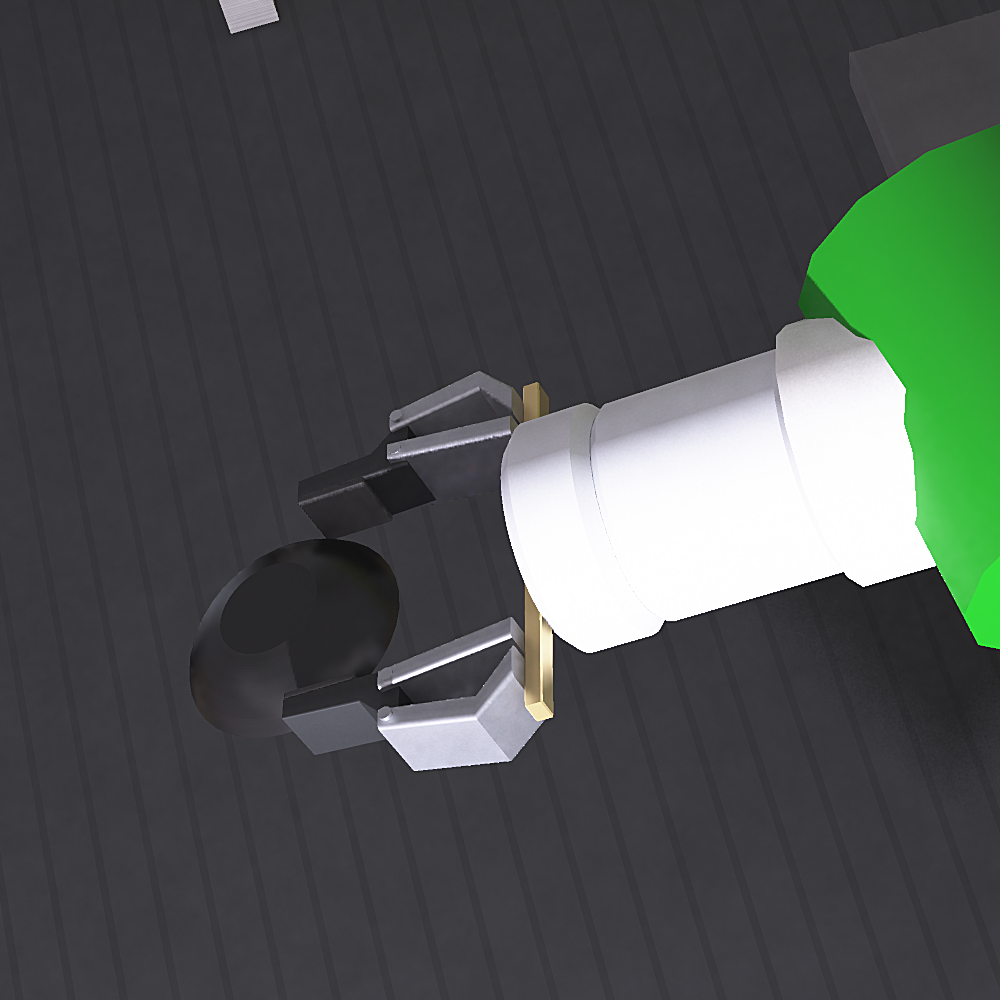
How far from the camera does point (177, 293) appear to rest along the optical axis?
2154 mm

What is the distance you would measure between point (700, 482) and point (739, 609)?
1180mm

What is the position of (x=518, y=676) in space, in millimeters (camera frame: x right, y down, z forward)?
(6, 53, 788)

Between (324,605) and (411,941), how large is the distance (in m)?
1.050

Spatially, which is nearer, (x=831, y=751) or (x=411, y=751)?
(x=411, y=751)

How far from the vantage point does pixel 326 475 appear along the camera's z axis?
2.883 ft

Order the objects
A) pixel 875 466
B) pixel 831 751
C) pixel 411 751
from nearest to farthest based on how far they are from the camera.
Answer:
pixel 875 466
pixel 411 751
pixel 831 751

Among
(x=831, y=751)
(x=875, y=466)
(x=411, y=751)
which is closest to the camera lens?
(x=875, y=466)

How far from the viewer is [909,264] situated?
75.1 cm

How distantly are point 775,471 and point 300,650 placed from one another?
0.564ft

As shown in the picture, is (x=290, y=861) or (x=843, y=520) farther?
(x=290, y=861)

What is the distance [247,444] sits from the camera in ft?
6.807

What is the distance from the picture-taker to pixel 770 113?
7.081 feet

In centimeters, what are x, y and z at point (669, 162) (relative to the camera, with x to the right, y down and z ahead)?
(14.0, -27.9, 214.9)

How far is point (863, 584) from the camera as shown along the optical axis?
2.603 ft

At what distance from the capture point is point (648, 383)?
205.0 cm

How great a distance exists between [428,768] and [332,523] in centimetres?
11.3

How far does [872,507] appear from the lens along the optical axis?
0.759 metres

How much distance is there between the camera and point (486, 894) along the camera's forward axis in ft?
6.123

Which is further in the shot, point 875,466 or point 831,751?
point 831,751

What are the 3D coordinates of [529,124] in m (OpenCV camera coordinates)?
(0.025, -0.315, 2.187)

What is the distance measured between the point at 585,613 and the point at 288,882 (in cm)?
113.6

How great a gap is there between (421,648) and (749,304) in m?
0.386
